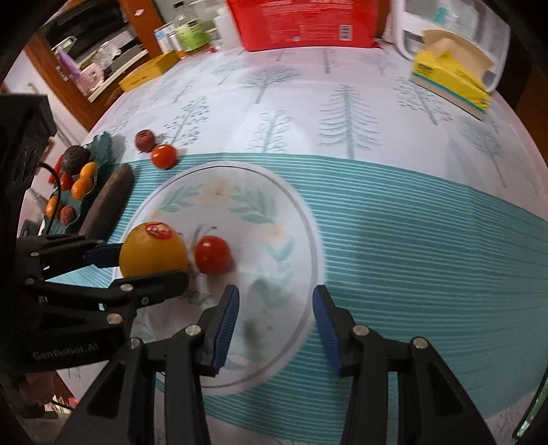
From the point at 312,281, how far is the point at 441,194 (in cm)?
13.7

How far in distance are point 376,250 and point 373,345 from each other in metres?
0.081

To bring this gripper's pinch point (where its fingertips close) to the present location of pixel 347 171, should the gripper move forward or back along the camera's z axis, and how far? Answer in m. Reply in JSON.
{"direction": "forward", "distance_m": 0.031}

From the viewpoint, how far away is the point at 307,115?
0.194 m

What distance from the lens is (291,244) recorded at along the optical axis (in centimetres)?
14.5

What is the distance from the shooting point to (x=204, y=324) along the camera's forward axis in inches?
3.22

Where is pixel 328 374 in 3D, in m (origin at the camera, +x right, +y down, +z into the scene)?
(0.034, 0.088, 0.109)

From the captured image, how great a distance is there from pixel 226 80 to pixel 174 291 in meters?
0.318

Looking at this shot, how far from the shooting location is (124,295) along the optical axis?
0.080m

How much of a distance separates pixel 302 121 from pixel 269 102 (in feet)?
0.199

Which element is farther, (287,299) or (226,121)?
(226,121)

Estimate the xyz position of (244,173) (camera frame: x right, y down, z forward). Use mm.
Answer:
(-27, -55, 177)

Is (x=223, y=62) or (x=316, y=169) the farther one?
(x=223, y=62)

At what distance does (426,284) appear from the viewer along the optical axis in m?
0.116

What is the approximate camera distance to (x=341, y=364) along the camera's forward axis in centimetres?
6.4

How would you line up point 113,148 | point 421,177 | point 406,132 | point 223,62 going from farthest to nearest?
point 223,62 → point 113,148 → point 406,132 → point 421,177

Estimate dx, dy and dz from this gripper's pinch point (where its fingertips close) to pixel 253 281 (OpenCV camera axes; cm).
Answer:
(-1.6, -0.5, 1.1)

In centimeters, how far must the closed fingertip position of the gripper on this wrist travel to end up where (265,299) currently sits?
1.0

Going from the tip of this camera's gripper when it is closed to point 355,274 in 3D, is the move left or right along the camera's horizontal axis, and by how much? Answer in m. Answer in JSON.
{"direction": "right", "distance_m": 0.052}

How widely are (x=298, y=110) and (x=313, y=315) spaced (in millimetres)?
201

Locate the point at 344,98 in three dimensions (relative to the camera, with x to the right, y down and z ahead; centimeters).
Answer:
(8.2, -16.1, 19.8)

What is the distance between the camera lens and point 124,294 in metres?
0.081

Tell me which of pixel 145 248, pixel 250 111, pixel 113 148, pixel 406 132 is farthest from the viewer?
pixel 113 148

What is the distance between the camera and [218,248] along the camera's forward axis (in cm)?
13.2

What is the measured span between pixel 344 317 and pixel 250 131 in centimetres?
19.1

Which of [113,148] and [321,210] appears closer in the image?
[321,210]

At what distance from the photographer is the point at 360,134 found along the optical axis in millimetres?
173
